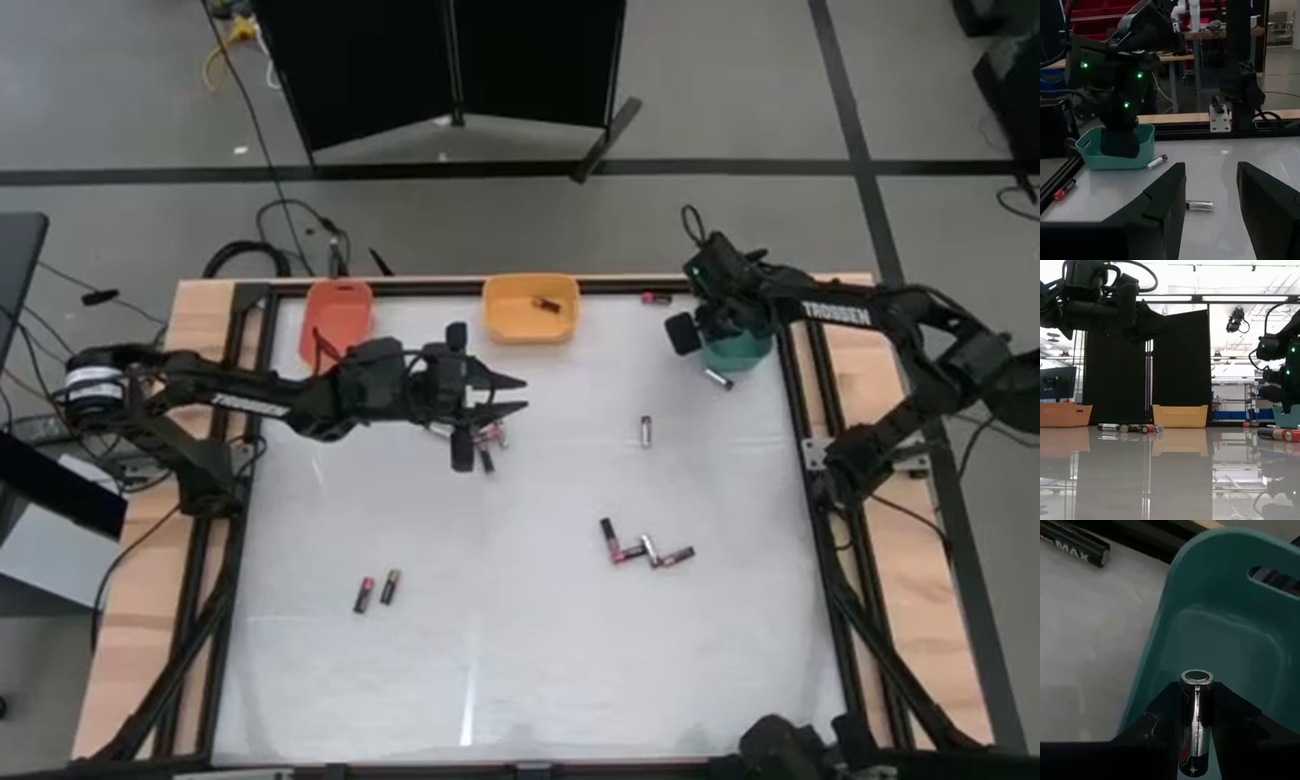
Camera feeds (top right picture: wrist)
### how far ahead of the gripper tips is the silvery battery near 1198,206 along its axis
In cm, please.
20.3 cm.

### How much do I need to move up or down, in my own frame, to center the gripper on the silvery battery near 1198,206 in cm?
17.4 cm down.

